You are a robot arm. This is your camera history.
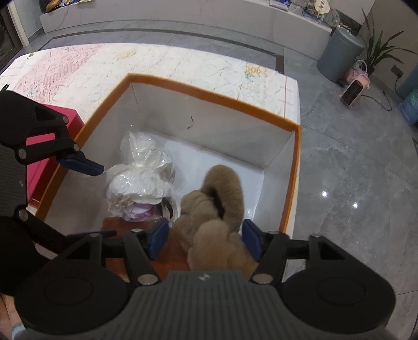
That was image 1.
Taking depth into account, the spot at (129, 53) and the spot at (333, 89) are 128.0 cm apart.
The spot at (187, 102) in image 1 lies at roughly 21.3 cm from the camera.
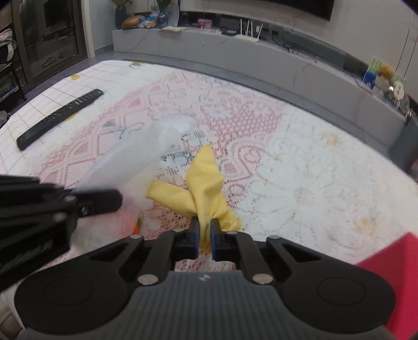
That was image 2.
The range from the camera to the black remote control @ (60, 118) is 29.6 cm.
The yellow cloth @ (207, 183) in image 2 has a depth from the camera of 14.2 cm.
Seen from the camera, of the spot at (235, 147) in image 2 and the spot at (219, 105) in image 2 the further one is the spot at (219, 105) in image 2.
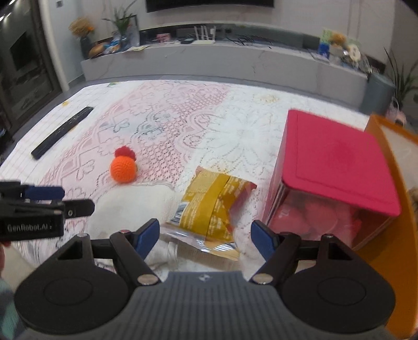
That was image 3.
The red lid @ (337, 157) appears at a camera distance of 14.1 cm.
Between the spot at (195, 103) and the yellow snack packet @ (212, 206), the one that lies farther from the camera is the spot at (195, 103).
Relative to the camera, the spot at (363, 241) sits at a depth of 14.3 cm.
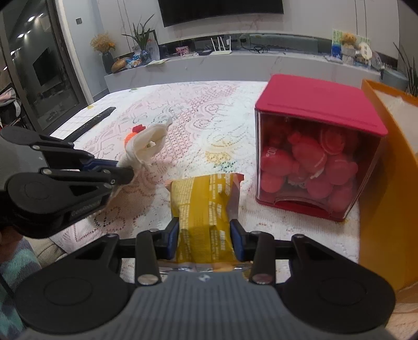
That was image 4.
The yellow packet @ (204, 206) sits 13.6 cm from the camera.
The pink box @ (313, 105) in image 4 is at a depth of 13.7 cm.
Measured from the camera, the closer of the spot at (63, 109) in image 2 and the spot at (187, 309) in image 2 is the spot at (187, 309) in image 2.
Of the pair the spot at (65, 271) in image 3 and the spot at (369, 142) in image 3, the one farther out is the spot at (369, 142) in image 3.
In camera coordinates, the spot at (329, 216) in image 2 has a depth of 21.4 cm.
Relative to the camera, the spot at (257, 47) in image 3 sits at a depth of 128.1 cm.
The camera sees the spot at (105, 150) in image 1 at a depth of 21.7 cm.
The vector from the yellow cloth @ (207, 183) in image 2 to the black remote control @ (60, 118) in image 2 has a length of 34.9 cm.
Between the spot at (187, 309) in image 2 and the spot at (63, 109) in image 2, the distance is 43.5 cm.
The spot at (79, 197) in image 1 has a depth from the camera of 18.9 cm.
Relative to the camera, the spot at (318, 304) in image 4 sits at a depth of 4.0 cm.
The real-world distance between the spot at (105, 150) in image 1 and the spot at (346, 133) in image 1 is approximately 115.3 cm.
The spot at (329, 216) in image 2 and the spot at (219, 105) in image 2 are 26.4 cm apart.
